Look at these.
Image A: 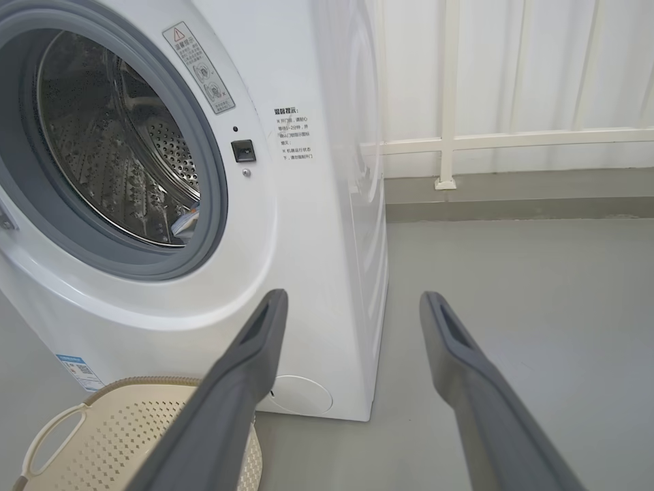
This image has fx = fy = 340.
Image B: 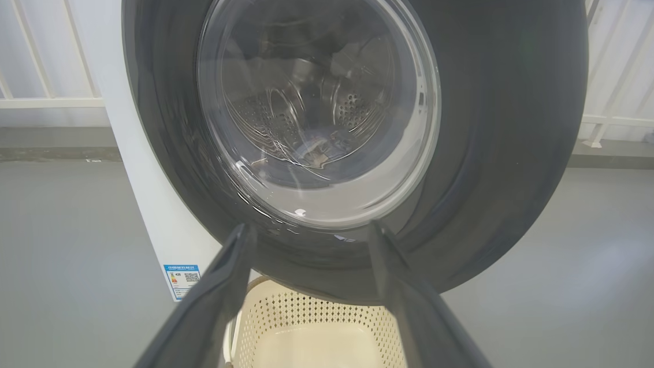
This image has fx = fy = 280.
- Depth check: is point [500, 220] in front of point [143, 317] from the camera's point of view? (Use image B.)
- Yes
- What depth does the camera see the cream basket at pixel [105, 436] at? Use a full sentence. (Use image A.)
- The distance from the camera to the cream basket at pixel [105, 436] is 519mm.
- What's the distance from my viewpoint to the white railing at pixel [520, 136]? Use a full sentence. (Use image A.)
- By my estimate, the white railing at pixel [520, 136] is 995mm from the camera.
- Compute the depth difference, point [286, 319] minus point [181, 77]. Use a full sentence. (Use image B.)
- Taking point [181, 77] as the reference, point [286, 319] is farther away by 204mm.
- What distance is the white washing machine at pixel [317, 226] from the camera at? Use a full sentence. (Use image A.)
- Relative to the camera, the white washing machine at pixel [317, 226] sits at a depth of 348mm.
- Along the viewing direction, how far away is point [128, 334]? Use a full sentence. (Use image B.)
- Relative to the camera, point [128, 334] sits at a depth of 546mm.
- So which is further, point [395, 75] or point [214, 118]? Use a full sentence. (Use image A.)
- Checking point [395, 75] against point [214, 118], the farther from the camera turns out to be point [395, 75].
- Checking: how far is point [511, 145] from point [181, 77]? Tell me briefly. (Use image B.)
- The distance of point [511, 145] from point [181, 77] is about 383mm.
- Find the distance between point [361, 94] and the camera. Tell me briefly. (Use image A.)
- Looking through the camera, point [361, 94] is about 438mm away.
